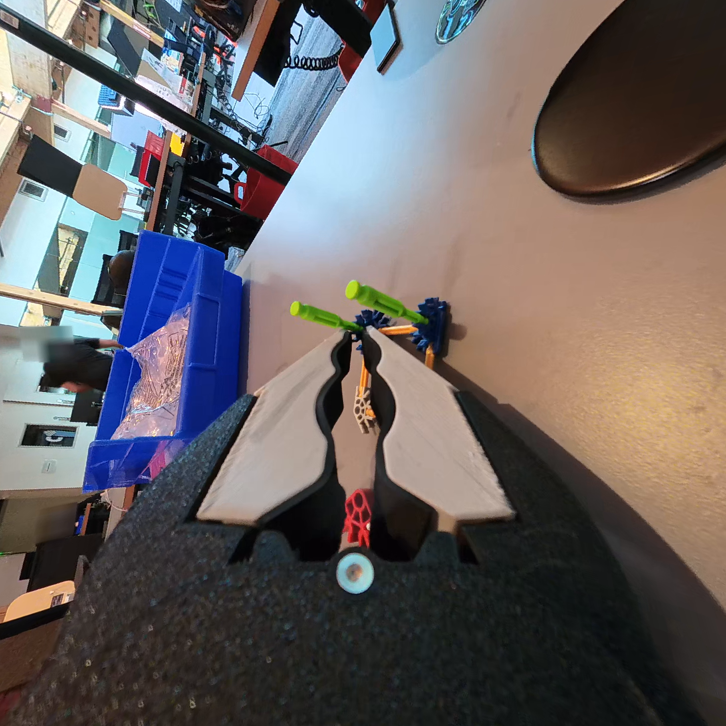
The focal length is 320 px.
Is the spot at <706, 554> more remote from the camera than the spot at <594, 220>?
No.
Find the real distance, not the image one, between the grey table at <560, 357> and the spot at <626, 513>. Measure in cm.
Somewhere around 4.2 cm.
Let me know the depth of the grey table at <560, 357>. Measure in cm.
I'd say 9.4 cm.
